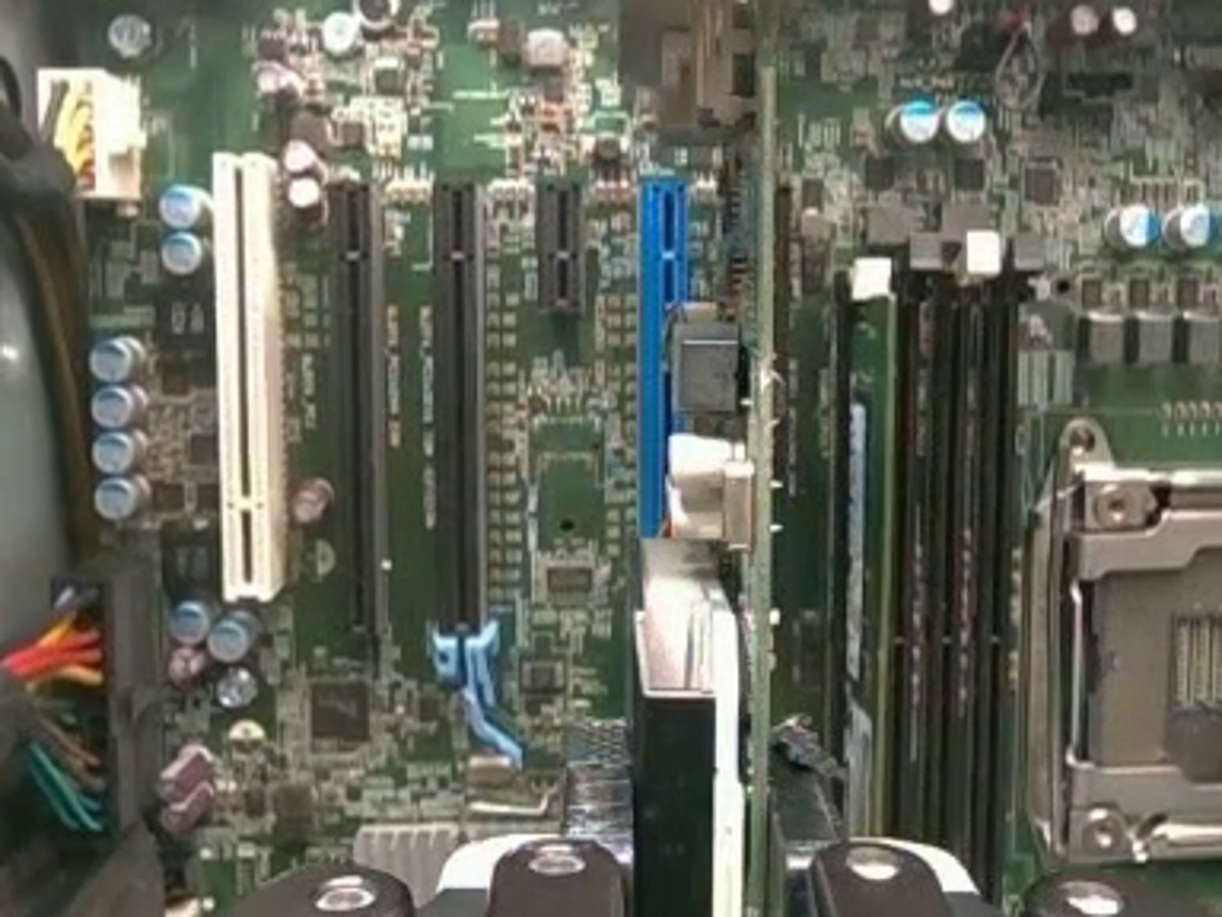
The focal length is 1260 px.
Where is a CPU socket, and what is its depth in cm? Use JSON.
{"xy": [1198, 654], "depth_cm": 26.4}
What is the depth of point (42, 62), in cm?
24.4
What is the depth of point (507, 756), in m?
0.258
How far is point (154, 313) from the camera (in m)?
0.250
